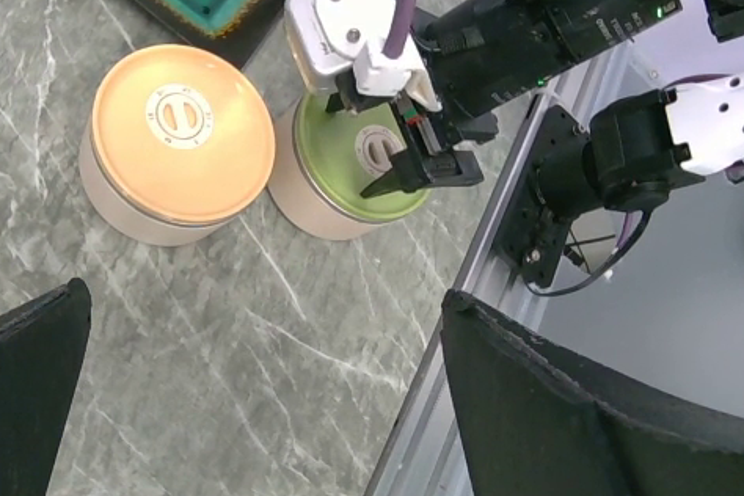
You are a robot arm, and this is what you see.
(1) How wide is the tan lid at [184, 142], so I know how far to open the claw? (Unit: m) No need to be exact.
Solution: 0.11 metres
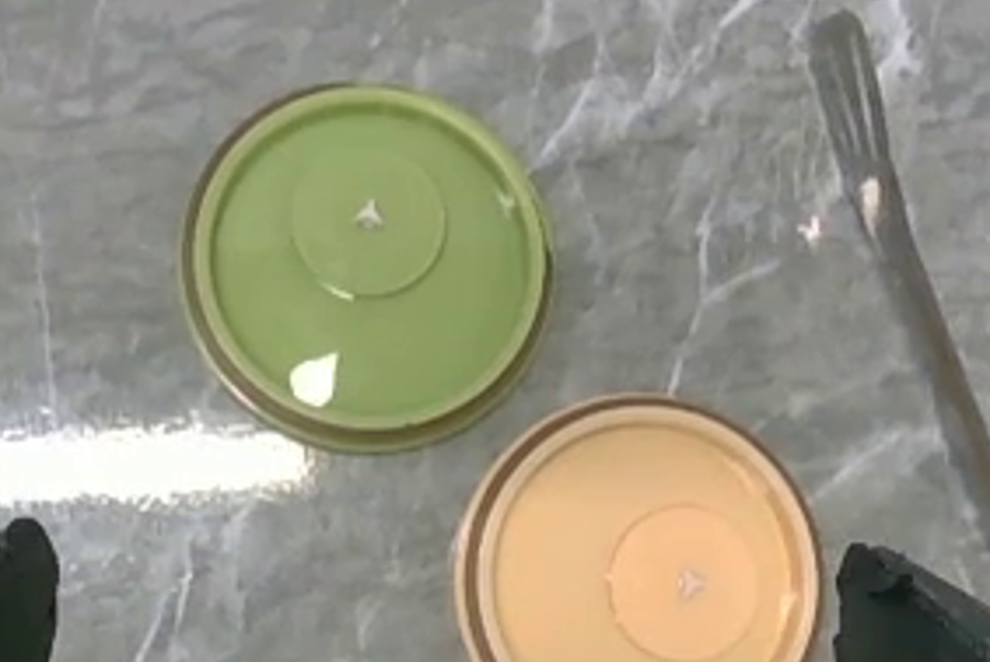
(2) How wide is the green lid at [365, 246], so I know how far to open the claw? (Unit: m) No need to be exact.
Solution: 0.11 metres
